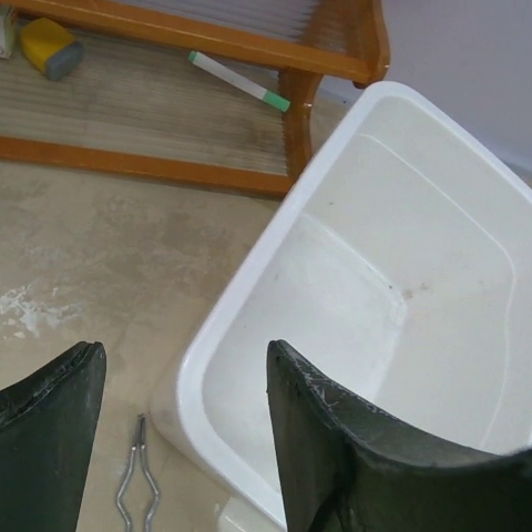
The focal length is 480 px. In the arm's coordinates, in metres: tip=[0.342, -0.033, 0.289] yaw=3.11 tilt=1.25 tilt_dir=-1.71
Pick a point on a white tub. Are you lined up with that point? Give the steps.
White tub: at (411, 270)
Going straight down, the gripper lands at: (85, 420)
Offset right in the picture ≈ 0.326 m
Offset up in the picture ≈ 0.164 m
Picture right, in the arm's axes = (cos(yaw), sin(yaw)) = (cos(3.11), sin(3.11)) = (-1.000, 0.032)
Picture up, in the arm's axes = (-sin(yaw), cos(yaw)) = (-0.032, -1.000)
Move = offset right · picture right + offset up · picture up = 0.326 · (-1.000, 0.032) + 0.164 · (-0.032, -1.000) = (-0.331, -0.154) m
New position = tip + move = (0.342, -0.033) + (-0.331, -0.154) = (0.011, -0.187) m
Distance to move = √((-0.331)² + (-0.154)²) = 0.365 m
Lined up (within 0.02 m)? 0.365 ≥ 0.02, so no
